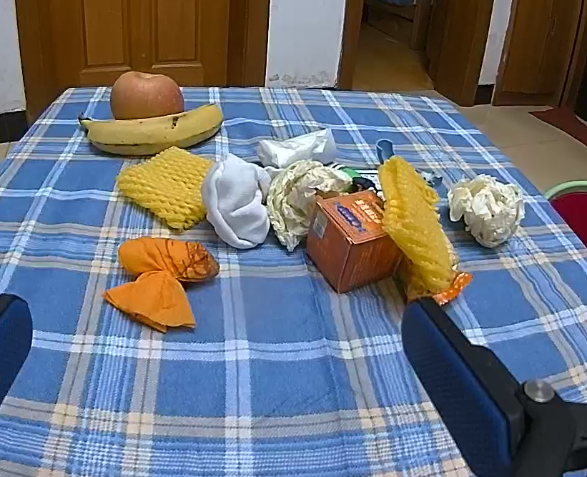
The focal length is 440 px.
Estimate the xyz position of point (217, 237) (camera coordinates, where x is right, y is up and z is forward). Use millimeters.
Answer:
(-54, 1, 314)

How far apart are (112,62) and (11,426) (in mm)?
1825

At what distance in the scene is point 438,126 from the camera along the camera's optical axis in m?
0.528

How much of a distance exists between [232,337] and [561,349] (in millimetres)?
221

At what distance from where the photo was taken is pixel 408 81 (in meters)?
2.558

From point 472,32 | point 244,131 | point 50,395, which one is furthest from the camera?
point 472,32

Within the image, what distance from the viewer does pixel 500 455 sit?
0.220 ft

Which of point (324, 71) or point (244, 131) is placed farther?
point (324, 71)

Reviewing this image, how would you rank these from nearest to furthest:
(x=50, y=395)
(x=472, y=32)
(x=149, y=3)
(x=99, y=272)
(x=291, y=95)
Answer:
(x=50, y=395), (x=99, y=272), (x=291, y=95), (x=149, y=3), (x=472, y=32)

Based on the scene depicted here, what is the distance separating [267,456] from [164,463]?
0.047m

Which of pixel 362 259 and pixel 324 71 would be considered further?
pixel 324 71

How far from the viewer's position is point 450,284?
280mm

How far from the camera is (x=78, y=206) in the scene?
0.317 meters

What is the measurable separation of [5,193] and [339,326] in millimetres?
290

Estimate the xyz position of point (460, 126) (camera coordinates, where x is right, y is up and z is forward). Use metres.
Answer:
(0.222, 0.138, 0.535)

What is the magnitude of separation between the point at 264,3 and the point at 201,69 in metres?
0.450

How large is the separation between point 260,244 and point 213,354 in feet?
0.333

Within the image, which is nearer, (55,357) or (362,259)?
(55,357)

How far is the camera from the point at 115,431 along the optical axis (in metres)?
0.186

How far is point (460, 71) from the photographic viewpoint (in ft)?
7.476

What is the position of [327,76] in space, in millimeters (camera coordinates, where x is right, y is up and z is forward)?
(164, 712, 1871)

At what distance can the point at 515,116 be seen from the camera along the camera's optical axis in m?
2.337

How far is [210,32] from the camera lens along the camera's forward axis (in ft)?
5.673
